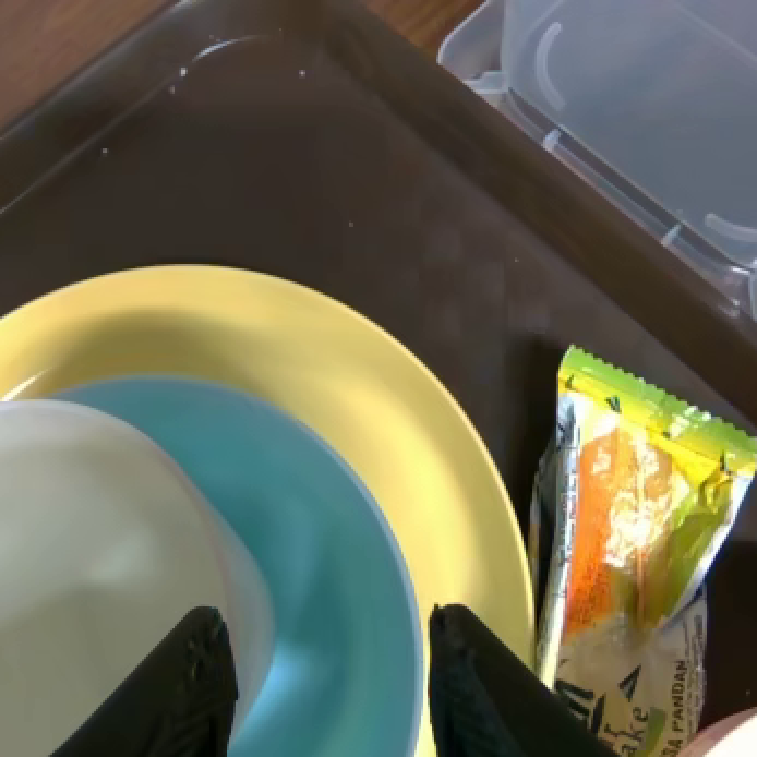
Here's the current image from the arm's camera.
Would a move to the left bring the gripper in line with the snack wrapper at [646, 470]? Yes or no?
No.
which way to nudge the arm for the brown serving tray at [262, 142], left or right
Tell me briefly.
Confirmed: left.
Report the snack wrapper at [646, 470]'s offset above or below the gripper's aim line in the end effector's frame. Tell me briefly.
The gripper should go 22mm down.
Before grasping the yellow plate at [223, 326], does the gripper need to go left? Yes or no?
Yes.
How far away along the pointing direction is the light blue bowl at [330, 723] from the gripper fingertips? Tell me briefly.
Around 40mm to go.
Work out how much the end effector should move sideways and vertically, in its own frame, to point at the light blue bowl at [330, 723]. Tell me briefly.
The gripper should go 3mm right and 64mm down.
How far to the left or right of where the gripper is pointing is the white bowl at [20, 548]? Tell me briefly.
50mm left or so.
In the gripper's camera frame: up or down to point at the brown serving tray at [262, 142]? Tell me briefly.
Move the hand up.
